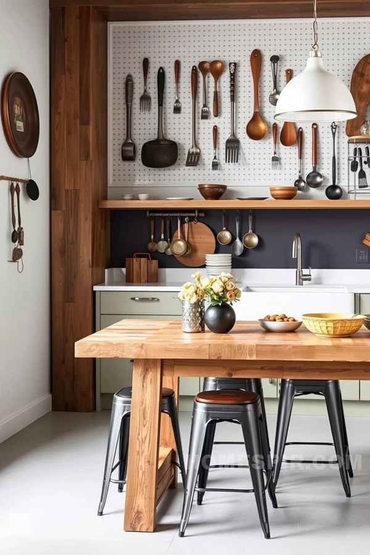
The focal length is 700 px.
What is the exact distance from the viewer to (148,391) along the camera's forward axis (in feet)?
9.68

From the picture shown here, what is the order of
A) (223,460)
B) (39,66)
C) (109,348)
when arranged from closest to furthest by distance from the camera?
(109,348) → (223,460) → (39,66)

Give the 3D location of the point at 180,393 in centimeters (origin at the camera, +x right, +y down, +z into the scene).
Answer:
(-3, 84, 507)

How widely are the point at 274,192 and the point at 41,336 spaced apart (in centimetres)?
200

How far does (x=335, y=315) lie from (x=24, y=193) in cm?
235

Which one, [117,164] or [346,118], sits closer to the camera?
[346,118]

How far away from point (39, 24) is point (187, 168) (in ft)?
5.04

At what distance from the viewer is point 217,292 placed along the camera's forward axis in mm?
3107

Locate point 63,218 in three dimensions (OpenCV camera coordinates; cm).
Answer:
(-89, -43, 513)

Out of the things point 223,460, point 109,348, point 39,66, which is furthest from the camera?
point 39,66

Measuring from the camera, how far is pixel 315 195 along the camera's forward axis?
5.47 metres

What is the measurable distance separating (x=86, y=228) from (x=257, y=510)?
2.59 m

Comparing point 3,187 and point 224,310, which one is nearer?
point 224,310

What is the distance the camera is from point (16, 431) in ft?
14.8

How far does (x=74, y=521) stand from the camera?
10.1ft

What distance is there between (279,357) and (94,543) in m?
1.07

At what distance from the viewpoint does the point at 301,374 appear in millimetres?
2896

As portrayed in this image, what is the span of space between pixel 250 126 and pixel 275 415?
7.29ft

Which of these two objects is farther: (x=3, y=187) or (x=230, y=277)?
(x=3, y=187)

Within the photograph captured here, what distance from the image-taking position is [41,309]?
4.97 m

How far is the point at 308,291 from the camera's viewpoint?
16.4ft

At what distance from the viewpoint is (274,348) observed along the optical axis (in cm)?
277

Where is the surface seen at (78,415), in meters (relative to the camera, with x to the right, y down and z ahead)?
(-0.77, 0.99, 5.04)
